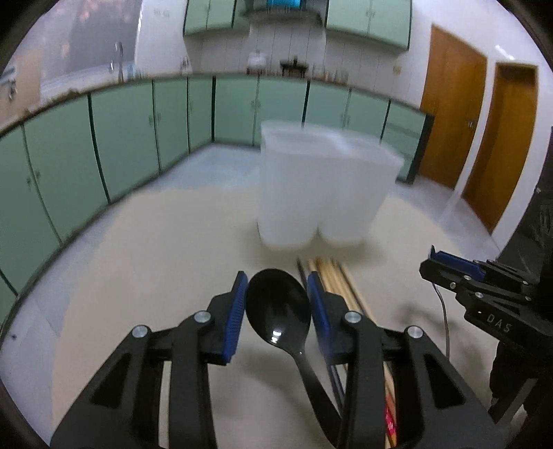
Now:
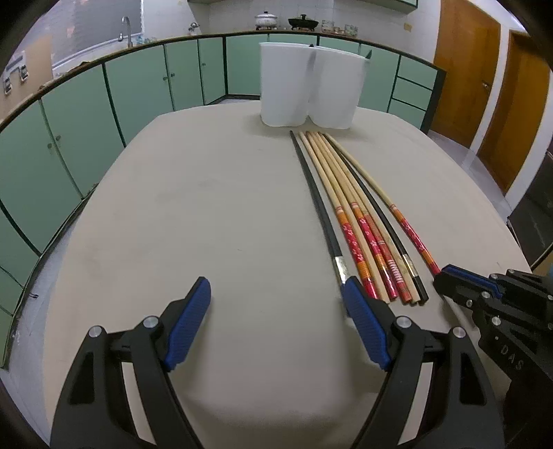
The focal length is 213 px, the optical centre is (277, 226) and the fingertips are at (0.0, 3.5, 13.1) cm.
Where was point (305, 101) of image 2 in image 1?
[316, 215]
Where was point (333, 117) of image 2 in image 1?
[348, 234]
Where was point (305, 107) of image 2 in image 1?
[316, 221]
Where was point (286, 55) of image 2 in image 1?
[300, 162]
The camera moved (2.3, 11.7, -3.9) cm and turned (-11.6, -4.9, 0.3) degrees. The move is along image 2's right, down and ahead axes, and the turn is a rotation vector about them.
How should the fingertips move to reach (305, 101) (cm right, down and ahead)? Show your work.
Match in image 1: (316, 215)
Lens distortion: too large to triangulate
Estimated depth ≈ 25.4 cm
Right of the camera ≈ 3.8 cm
Down from the camera ≈ -17.2 cm
From the fingertips = (right, down, depth) − fingertips = (3.8, -17.2, 25.4) − (0.0, 3.5, 13.1) = (3.8, -20.7, 12.3) cm
Would the fingertips close on that exact spot? no
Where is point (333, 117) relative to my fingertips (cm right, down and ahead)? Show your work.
Match in image 1: (348, 234)
Lens distortion: too large to triangulate
Estimated depth ≈ 27.4 cm
Right of the camera ≈ 8.2 cm
Down from the camera ≈ -15.9 cm
From the fingertips = (right, down, depth) − fingertips = (8.2, -15.9, 27.4) − (0.0, 3.5, 13.1) = (8.2, -19.4, 14.3) cm
Would the fingertips close on that exact spot? no
